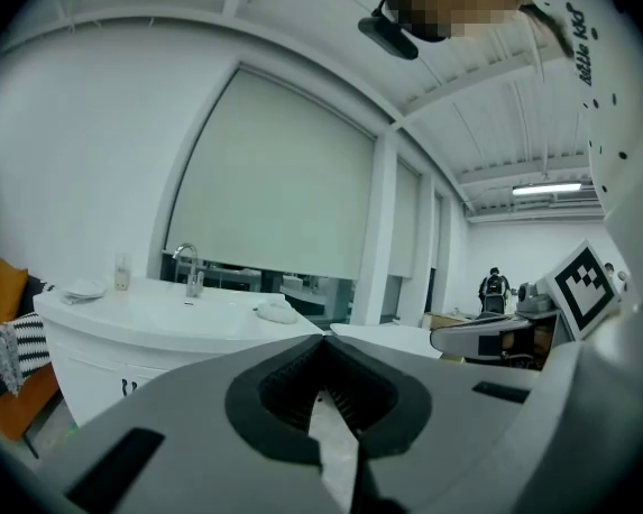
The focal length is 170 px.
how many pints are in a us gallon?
there are 8 pints in a us gallon.
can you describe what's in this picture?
it's a wide-angle view from a gripper in a bright white room, with a sink counter by a window with its blind mostly down, a bit of a sofa on the left, and a tilted black and white marker board on the right.
whats closer to the camera the surface at x=248, y=166 or the surface at x=396, y=302
I'd say the surface at x=248, y=166.
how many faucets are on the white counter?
just one
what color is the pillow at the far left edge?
the pillow is a mustard orange color.
Distance of the chrome faucet at pixel x=193, y=287 from the lens?
68.1 centimetres, roughly.
